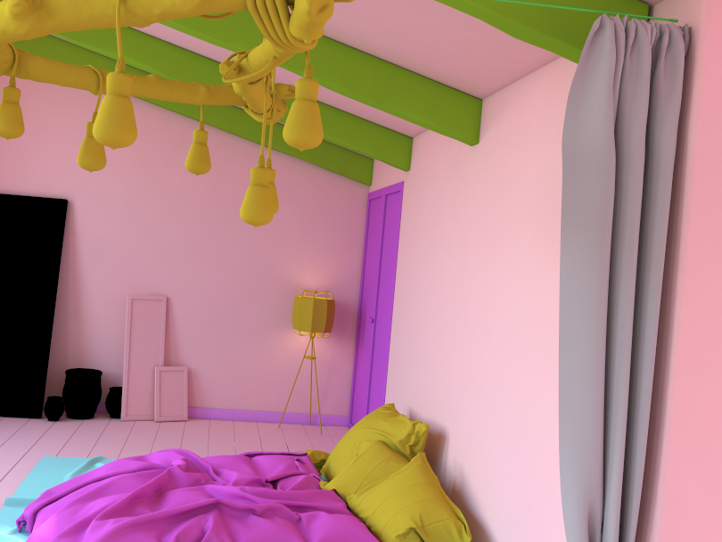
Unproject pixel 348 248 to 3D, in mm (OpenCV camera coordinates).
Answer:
(-134, -250, 8651)

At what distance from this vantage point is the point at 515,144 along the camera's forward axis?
173 inches

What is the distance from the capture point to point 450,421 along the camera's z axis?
5.15 meters

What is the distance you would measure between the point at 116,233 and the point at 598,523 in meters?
6.48

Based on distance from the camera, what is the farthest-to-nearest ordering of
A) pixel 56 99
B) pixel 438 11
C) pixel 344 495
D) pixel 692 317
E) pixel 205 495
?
pixel 56 99, pixel 344 495, pixel 205 495, pixel 438 11, pixel 692 317

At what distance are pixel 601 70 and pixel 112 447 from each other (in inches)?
222

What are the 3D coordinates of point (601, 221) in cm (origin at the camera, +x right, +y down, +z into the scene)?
(84, -17, 278)

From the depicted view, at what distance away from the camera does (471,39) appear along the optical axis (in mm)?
4069

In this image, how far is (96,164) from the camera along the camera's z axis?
9.00 ft

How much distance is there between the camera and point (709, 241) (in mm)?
2771

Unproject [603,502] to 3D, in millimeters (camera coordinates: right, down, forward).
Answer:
(860, 819, 2848)

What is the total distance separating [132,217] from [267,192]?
20.6 ft

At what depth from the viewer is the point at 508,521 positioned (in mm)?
4075

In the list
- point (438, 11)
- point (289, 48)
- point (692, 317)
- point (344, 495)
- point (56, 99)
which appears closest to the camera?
point (289, 48)

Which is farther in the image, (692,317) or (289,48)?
(692,317)

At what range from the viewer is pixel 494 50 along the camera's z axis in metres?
4.11

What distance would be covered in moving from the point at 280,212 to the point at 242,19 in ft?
12.7

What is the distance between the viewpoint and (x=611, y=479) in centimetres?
281

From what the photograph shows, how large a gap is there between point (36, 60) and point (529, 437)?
2763 millimetres

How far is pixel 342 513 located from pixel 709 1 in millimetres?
3334

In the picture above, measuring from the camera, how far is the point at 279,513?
173 inches

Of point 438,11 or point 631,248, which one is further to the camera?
point 438,11
